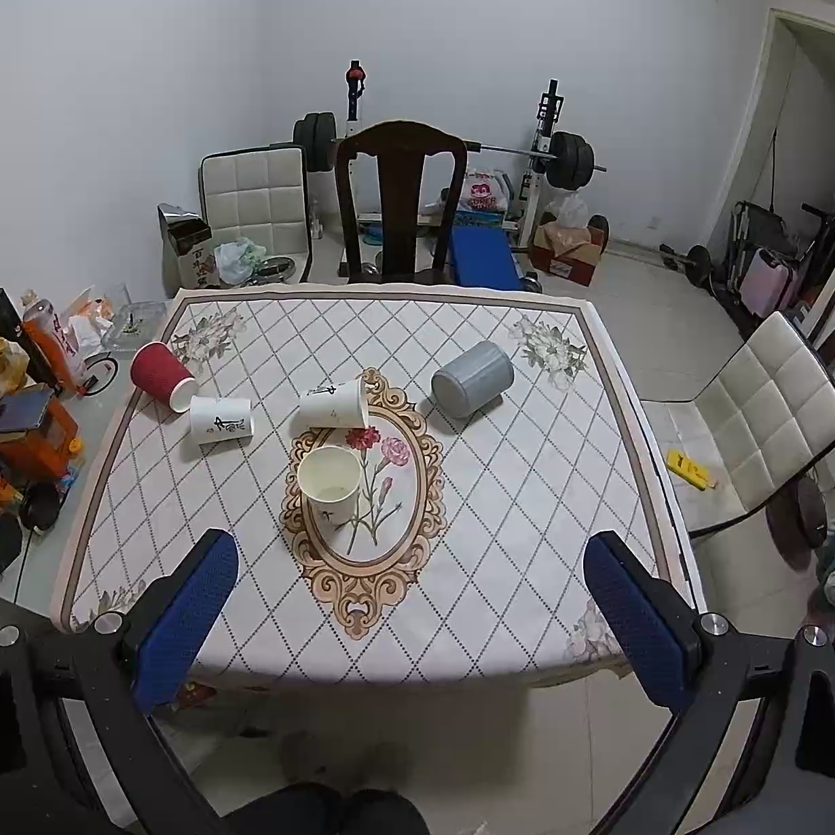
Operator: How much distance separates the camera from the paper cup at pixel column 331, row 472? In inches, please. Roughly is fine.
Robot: The paper cup at pixel column 331, row 472 sits about 19 inches away.
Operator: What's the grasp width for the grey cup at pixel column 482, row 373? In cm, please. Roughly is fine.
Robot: It measures about 8 centimeters.
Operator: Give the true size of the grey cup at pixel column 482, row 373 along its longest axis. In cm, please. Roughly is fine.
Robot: I'd say 13 centimeters.
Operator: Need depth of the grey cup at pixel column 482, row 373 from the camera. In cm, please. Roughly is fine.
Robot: About 59 centimeters.
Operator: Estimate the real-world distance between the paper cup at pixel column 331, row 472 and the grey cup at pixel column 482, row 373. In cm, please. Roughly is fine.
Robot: About 26 centimeters apart.
